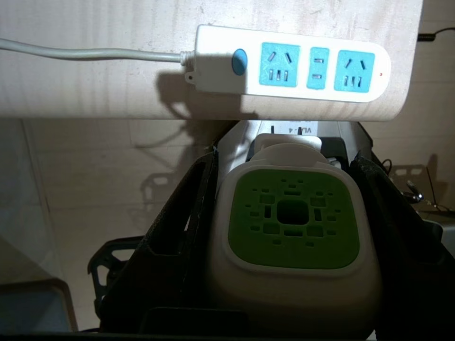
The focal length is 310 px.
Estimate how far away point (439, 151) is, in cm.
122.7
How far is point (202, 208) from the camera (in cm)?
9.9
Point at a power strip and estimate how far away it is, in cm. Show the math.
Position in the image: (262, 63)
Edges: (194, 57), (389, 77)
Apparent size = sqrt((389 - 194)**2 + (77 - 57)**2) = 196 px
Actual size ~ 17.0 cm
Depth = focal length * actual size / apparent size = 310 * 17.0 / 196 = 26.9 cm
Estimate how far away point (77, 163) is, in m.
1.009
